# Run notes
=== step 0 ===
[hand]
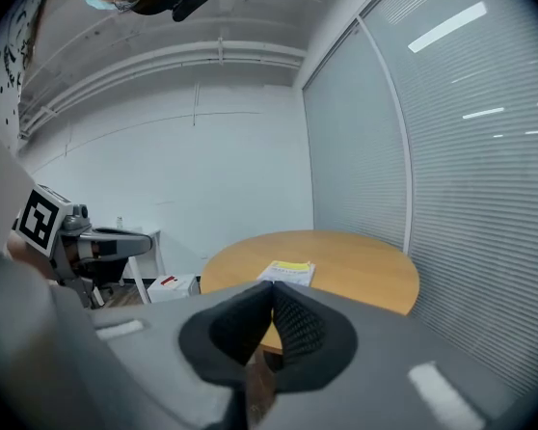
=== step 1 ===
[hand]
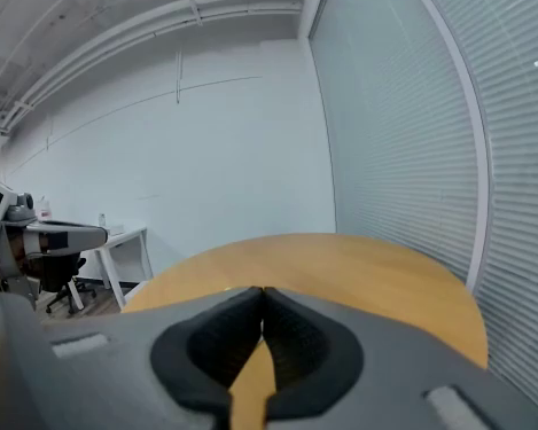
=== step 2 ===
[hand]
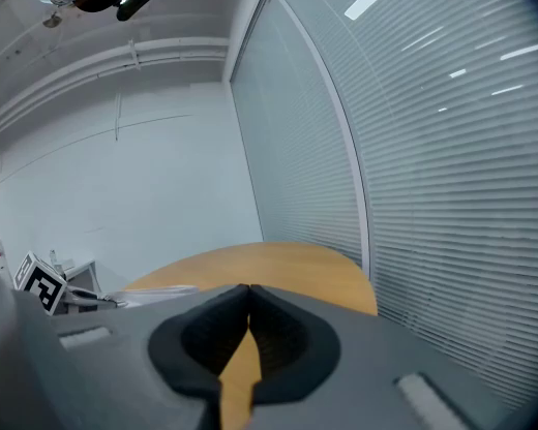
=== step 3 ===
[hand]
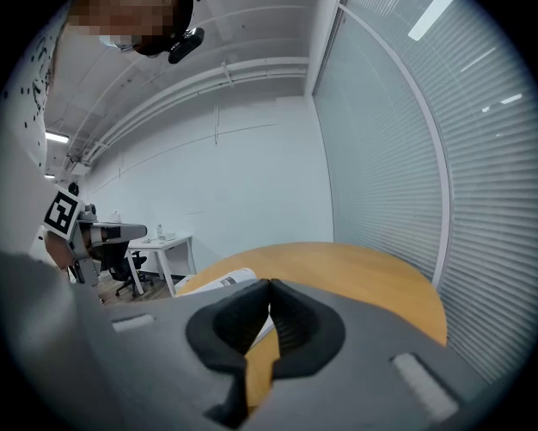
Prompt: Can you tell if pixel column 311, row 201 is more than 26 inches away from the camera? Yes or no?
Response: Yes

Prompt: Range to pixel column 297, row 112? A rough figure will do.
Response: Approx. 63 inches

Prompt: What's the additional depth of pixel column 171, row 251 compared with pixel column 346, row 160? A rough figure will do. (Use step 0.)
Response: Approx. 24 inches

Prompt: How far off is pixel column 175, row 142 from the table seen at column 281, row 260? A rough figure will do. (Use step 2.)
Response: Approx. 68 inches

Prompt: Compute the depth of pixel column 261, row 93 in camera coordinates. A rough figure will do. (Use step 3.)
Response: Approx. 65 inches

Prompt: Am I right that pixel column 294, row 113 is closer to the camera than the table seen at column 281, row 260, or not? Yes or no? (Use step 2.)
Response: No

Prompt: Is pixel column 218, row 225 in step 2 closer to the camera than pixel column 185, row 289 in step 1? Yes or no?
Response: No

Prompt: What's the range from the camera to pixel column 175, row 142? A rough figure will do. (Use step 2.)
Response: Approx. 58 inches

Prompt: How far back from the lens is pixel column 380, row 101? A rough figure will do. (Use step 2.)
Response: Approx. 15 inches

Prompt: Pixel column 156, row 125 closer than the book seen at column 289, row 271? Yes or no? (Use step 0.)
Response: No

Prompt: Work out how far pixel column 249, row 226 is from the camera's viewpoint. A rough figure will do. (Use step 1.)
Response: Approx. 67 inches

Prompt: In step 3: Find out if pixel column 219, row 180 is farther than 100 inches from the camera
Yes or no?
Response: No

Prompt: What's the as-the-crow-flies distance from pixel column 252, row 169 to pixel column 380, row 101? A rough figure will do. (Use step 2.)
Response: Approx. 47 inches

